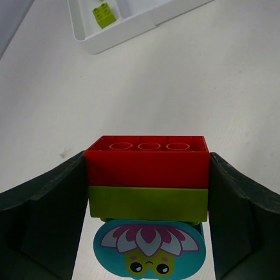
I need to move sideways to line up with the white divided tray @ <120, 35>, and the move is 55 mm left.
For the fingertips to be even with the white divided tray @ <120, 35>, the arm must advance 312 mm.
